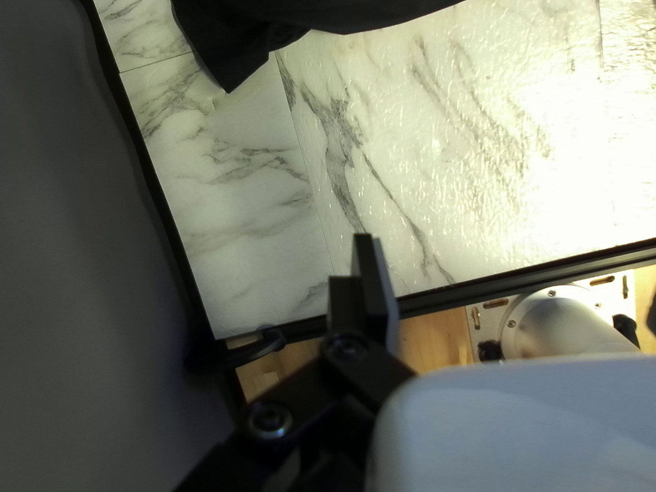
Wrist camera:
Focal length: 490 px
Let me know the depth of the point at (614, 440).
Roughly 70 mm.
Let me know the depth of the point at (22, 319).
Roughly 330 mm.
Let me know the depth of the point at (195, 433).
Roughly 545 mm.
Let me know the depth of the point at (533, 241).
Roughly 553 mm.
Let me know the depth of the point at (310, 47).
Roughly 490 mm.
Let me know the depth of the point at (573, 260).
Roughly 560 mm.
